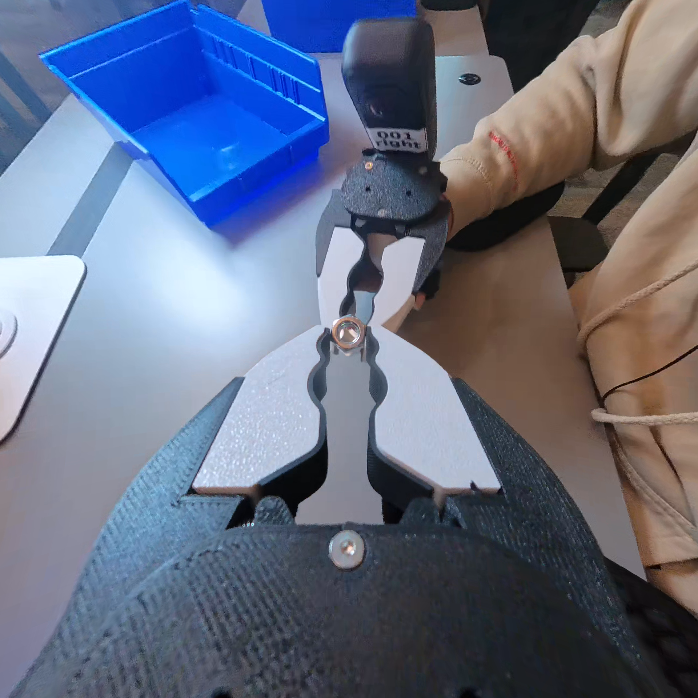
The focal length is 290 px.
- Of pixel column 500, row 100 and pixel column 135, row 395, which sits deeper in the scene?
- Pixel column 500, row 100 is more distant.
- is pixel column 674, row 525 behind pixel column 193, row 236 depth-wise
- no
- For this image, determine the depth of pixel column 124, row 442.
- I'd say 26.4 centimetres.
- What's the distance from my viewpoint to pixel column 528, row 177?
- It's 30.0 centimetres away.
